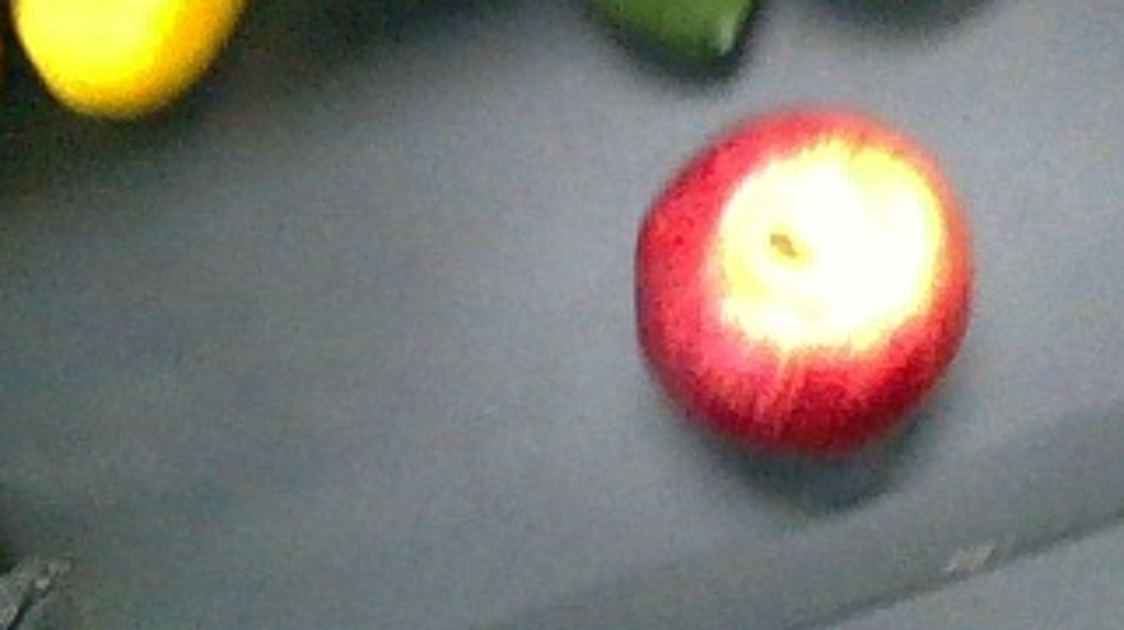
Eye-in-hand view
Input: Is the glossy red apple narrower than a width of 20cm? (yes/no)
Output: Yes
Input: Does the glossy red apple need moving right or left to be centred horizontally in the frame?
Output: Left
